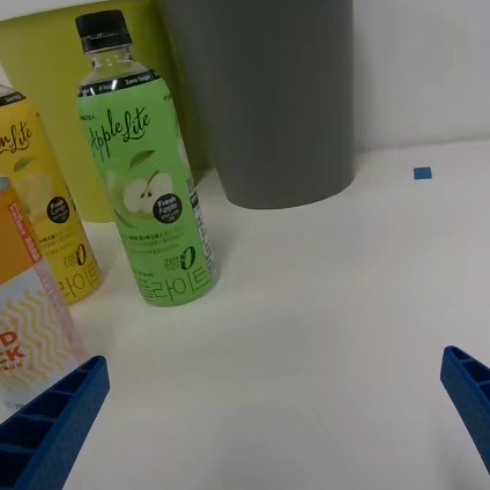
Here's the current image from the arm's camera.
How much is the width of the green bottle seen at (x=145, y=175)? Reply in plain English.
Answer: The estimated width of the green bottle seen at (x=145, y=175) is 2.4 inches.
